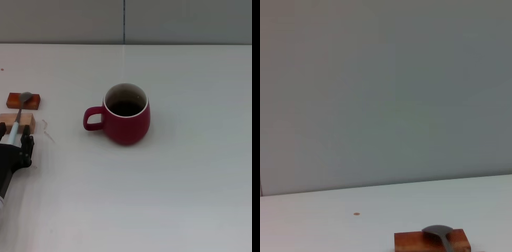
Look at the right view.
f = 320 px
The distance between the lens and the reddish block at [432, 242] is 26 cm.
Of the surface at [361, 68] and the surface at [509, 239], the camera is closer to the surface at [509, 239].
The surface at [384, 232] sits 32 cm from the camera.
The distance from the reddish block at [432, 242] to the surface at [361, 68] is 24 cm.
